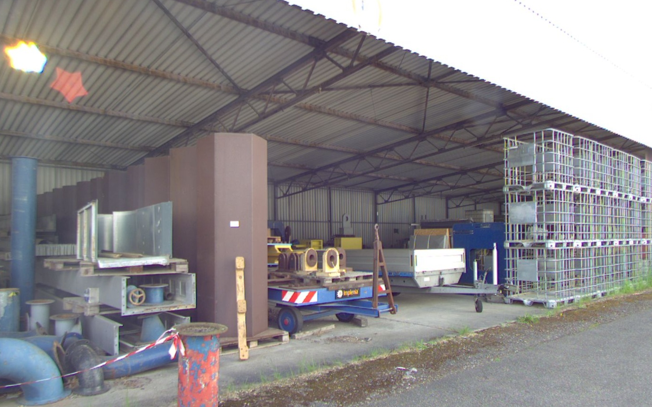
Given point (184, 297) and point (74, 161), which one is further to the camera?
point (74, 161)

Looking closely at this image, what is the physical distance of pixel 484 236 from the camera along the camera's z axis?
11497 millimetres

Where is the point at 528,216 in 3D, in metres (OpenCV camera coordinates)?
(4.07, 0.26, 10.01)

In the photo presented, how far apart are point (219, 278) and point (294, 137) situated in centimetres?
1122

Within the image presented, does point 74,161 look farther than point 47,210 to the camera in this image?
Yes

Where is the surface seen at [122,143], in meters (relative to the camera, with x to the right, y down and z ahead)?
(-6.71, -1.93, 14.97)

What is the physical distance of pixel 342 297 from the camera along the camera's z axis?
687 centimetres

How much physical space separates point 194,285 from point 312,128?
1102 centimetres

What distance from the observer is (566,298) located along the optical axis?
32.4 feet

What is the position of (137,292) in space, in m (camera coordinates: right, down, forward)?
(-2.45, 1.12, 5.85)

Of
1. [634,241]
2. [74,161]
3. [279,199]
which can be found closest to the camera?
[634,241]

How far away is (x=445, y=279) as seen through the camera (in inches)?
381

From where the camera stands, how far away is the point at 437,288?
944cm

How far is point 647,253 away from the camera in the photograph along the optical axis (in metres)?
15.4

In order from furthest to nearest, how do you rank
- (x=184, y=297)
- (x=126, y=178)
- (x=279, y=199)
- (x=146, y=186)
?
(x=279, y=199), (x=126, y=178), (x=146, y=186), (x=184, y=297)

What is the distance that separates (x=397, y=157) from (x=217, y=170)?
50.6ft

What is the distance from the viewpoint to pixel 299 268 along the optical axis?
7.54m

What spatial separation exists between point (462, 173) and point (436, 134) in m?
7.34

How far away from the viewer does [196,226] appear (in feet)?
20.5

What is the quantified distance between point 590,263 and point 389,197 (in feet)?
54.9

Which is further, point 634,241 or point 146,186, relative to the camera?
point 634,241

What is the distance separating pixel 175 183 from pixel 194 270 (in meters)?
1.28

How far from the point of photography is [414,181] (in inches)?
1036
